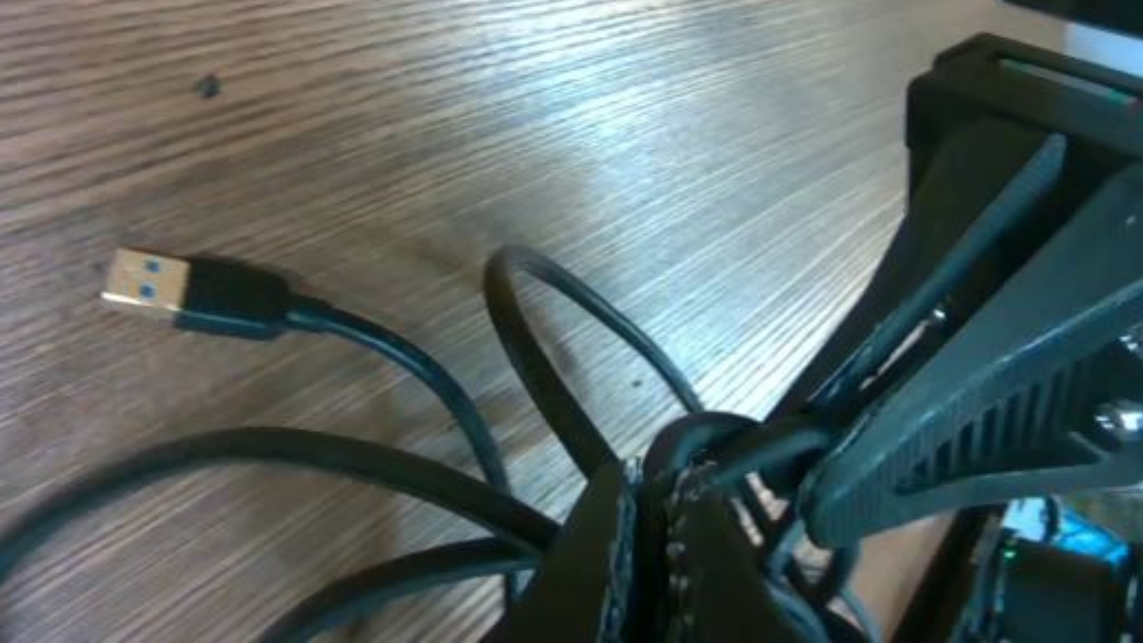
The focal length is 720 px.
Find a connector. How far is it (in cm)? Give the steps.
Location: (223, 298)
Opposite edges: (191, 328), (204, 259)
Size in the image = sqrt((204 - 191)**2 + (328 - 259)**2) = 70 px
Real size ~ 1.4 cm
Depth = focal length * real size / size in the image = 720 * 1.4 / 70 = 14.4 cm
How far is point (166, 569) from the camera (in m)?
0.14
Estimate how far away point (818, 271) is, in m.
0.33
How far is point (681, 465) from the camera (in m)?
0.10
